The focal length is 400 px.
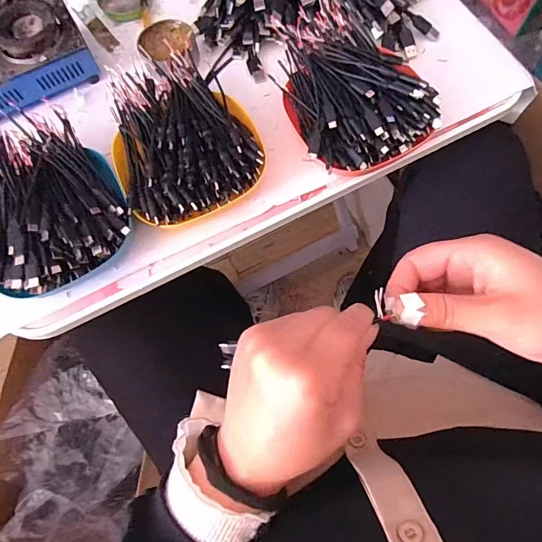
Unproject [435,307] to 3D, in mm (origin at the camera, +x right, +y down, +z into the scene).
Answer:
(98, 22, 237)

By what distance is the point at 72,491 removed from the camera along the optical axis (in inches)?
23.48

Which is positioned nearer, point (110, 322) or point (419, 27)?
point (419, 27)

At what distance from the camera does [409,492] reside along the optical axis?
0.215m

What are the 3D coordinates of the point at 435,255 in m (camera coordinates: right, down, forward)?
(0.103, -0.010, 0.249)

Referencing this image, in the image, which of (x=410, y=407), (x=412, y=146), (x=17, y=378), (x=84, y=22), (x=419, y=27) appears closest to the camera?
(x=410, y=407)

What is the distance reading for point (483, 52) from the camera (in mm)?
441

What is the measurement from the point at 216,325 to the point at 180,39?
42.6cm

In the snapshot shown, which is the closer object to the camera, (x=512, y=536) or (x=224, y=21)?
(x=512, y=536)

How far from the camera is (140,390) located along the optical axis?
52.7cm

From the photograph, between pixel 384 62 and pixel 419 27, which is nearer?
pixel 384 62

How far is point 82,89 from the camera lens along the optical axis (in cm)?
46.4

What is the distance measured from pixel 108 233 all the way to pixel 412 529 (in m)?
0.301

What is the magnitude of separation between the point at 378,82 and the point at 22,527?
718 mm

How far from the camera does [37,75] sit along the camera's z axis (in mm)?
429

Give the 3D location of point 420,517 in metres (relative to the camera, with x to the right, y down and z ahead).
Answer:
(0.076, 0.125, 0.202)

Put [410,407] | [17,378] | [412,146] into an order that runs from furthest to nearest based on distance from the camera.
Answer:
1. [17,378]
2. [412,146]
3. [410,407]

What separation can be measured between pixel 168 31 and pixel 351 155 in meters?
0.274

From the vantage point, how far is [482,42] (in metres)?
0.444

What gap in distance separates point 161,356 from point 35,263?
0.921 ft

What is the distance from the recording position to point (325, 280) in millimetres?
908

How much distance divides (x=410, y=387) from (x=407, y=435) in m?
0.076

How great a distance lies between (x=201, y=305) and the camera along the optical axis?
681 mm
